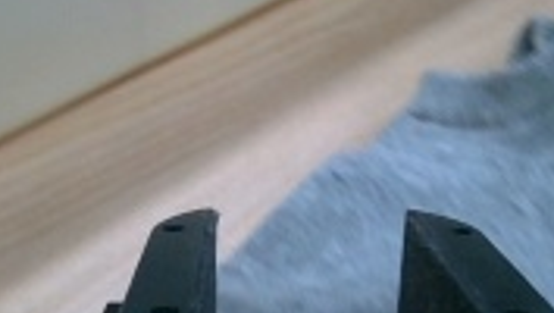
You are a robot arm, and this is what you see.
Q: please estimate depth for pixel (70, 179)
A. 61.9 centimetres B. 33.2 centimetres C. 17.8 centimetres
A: C
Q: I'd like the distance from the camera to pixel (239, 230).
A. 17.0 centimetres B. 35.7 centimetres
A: A
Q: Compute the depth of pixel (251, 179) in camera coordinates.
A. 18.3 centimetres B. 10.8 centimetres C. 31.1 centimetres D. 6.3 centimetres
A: A
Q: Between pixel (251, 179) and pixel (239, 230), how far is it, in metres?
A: 0.018 metres
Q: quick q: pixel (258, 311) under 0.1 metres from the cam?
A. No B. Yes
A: A
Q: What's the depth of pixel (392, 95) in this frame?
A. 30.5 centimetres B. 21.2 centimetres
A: B
